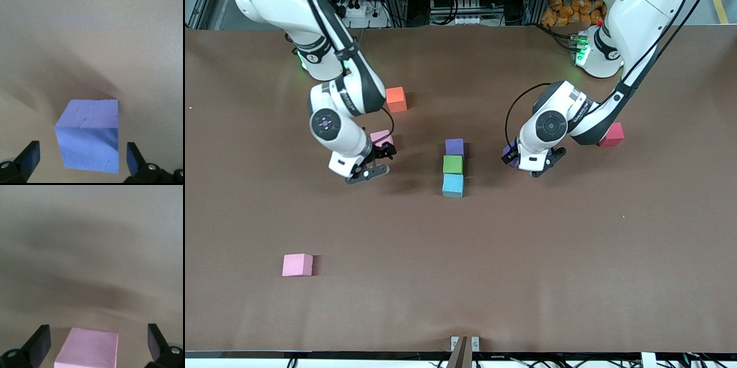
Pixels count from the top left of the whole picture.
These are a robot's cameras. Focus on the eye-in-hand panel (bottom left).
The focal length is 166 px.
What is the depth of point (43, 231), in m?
0.192
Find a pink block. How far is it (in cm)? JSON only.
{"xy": [87, 348], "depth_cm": 19.4}
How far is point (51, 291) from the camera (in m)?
0.212
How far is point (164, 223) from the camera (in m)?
0.175
